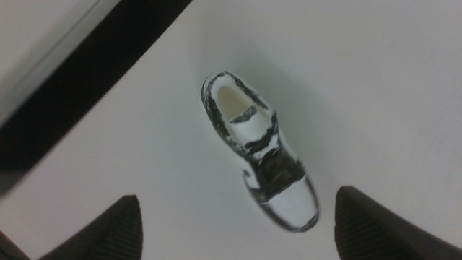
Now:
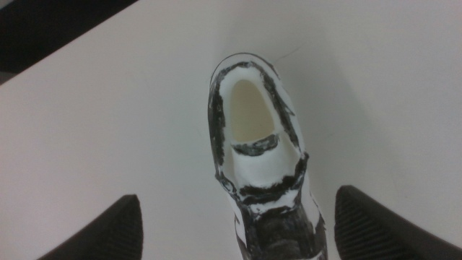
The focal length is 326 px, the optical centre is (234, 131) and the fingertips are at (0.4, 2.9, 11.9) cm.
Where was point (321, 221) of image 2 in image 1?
[298, 159]
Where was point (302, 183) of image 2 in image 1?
[278, 131]
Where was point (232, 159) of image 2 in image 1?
[233, 130]
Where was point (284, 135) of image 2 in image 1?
[258, 106]
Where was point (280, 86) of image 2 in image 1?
[245, 82]
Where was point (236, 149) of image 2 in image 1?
[234, 121]
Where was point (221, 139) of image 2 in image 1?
[222, 123]
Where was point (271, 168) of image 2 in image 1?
[258, 126]
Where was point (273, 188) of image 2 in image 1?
[263, 138]
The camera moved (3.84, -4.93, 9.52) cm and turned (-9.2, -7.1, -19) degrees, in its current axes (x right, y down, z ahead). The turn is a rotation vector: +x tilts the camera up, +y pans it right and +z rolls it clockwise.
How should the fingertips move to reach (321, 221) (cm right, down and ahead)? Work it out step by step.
In image 1: (298, 159)
Lens distortion: small
Corrected for the turn = (298, 159) rotated by (9.2, 7.1, 19) degrees = (336, 134)
Parallax in y = 134 − 221 = -87 px
Pixels from centre = 134 − 131 = 3 px
Depth = (focal length × move down − pixels from centre × move ahead) / parallax = (326 × (-4.93) − 3 × 9.52) / (-87) = (-1607.18 − 28.56) / (-87) = -1635.74 / (-87) = 18.8 cm
Right of the camera = (x − centre x) × depth / focal length = (321 − 234) × 18.8 / 326 = 5.0 cm
Down from the camera = (y − centre y) × depth / focal length = (221 − 131) × 18.8 / 326 = 5.2 cm
Offset = (right, down, depth) − fingertips = (5.0, 5.2, 18.8) − (0.4, 2.9, 11.9) = (4.6, 2.3, 6.9) cm
Between the fingers? no
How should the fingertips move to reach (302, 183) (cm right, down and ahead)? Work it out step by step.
In image 1: (278, 131)
Lens distortion: small
Corrected for the turn = (278, 131) rotated by (9.2, 7.1, 19) degrees = (326, 100)
Parallax in y = 100 − 183 = -83 px
Pixels from centre = 100 − 131 = -31 px
Depth = (focal length × move down − pixels from centre × move ahead) / parallax = (326 × (-4.93) − (-31) × 9.52) / (-83) = (-1607.18 − (-295.12)) / (-83) = -1312.06 / (-83) = 15.8 cm
Right of the camera = (x − centre x) × depth / focal length = (302 − 234) × 15.8 / 326 = 3.3 cm
Down from the camera = (y − centre y) × depth / focal length = (183 − 131) × 15.8 / 326 = 2.5 cm
Offset = (right, down, depth) − fingertips = (3.3, 2.5, 15.8) − (0.4, 2.9, 11.9) = (2.9, -0.4, 3.9) cm
Between the fingers? no
